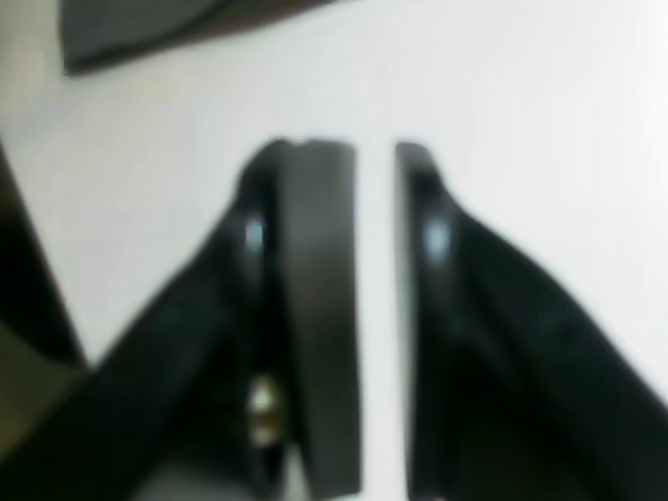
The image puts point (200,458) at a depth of 8.2 cm.
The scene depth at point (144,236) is 19.5 cm.
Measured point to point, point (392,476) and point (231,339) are 8.7 cm apart.
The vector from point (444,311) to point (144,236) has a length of 11.9 cm.
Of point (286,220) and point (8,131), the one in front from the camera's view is point (286,220).
